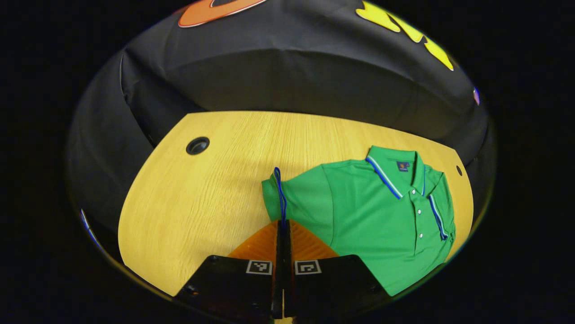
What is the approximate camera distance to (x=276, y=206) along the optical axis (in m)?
0.17

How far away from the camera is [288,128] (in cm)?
28.7

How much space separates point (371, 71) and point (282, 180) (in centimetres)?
30.3

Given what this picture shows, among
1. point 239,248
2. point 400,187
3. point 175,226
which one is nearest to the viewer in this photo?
point 239,248

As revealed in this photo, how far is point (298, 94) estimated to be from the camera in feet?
0.92

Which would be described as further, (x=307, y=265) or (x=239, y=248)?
(x=239, y=248)

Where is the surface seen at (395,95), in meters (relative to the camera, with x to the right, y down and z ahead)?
(0.253, -0.181, 0.225)

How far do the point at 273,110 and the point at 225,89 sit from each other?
0.439 ft

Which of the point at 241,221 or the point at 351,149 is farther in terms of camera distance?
the point at 351,149

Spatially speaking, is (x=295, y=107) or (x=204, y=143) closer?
(x=204, y=143)

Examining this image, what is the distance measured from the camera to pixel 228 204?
17.6cm

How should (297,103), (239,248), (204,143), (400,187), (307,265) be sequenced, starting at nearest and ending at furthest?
(307,265) → (239,248) → (400,187) → (204,143) → (297,103)

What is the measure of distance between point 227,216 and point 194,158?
0.14 metres

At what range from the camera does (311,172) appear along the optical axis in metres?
0.21

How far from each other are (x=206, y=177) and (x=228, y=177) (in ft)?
0.13

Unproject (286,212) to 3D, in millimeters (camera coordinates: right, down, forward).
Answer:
(1, 69, 172)

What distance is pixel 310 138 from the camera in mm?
269

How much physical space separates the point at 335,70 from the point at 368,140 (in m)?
0.18

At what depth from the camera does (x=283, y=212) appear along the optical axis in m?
0.16

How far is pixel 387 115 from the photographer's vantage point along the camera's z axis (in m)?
0.28

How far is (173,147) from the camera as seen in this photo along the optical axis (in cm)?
24.6

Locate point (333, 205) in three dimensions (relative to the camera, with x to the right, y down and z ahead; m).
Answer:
(0.062, 0.062, 0.177)

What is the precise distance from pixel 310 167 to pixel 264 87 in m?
0.22
